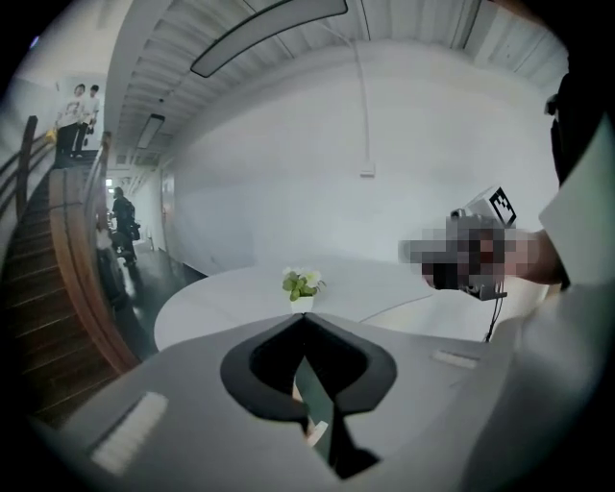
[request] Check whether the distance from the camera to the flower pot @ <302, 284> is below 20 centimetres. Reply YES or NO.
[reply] NO
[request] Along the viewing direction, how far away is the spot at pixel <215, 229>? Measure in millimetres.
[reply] The depth is 1597 millimetres.
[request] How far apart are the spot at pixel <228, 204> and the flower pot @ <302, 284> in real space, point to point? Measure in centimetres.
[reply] About 142.4 centimetres, straight-line.
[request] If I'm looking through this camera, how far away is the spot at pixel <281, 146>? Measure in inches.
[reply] Its depth is about 41.1 inches.
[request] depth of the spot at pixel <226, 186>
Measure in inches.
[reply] Around 54.7 inches.
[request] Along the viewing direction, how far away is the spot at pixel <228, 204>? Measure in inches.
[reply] I'd estimate 55.9 inches.
